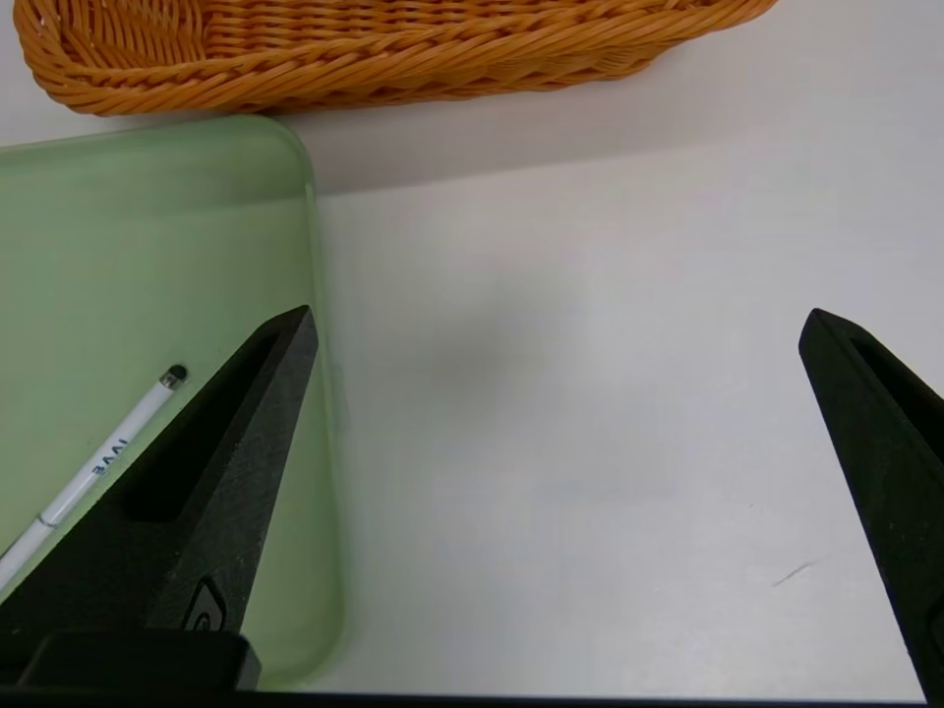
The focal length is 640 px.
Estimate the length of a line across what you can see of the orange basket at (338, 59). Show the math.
Actual size: about 26.7 cm
Opposite edges: (25, 58), (657, 58)
Size in the image = 657 - 25 = 632 px
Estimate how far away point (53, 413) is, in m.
0.306
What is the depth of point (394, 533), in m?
0.295
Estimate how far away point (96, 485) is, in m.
0.299
